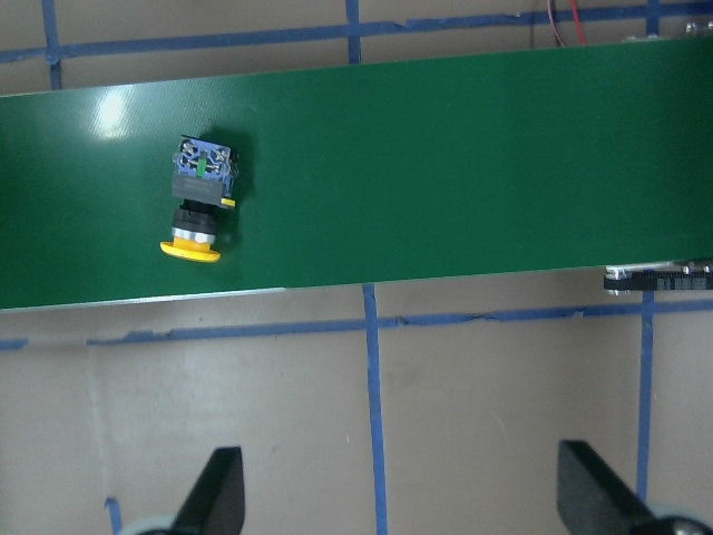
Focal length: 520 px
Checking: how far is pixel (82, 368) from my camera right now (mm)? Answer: 455 millimetres
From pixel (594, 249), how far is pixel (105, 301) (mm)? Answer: 348 millimetres
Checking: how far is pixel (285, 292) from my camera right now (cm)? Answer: 44.1 centimetres
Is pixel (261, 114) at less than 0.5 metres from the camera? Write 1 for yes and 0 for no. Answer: 1
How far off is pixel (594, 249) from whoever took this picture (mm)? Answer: 360 millimetres
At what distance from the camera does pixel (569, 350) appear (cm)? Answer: 44.8 centimetres
